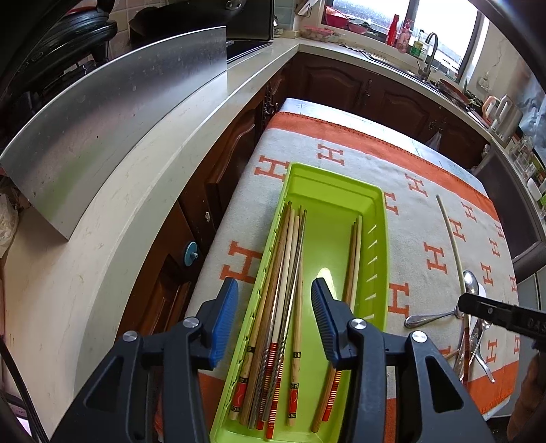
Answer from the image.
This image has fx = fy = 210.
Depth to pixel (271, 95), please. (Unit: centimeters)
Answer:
That's 49 cm.
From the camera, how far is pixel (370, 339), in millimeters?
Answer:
65 mm from the camera.
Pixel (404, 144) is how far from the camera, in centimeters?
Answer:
I'd say 39 cm.
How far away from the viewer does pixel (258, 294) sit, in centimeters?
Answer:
Looks like 17 cm.
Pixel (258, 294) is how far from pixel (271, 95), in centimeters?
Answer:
Looks like 53 cm.
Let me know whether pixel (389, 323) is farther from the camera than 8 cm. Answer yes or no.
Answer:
yes
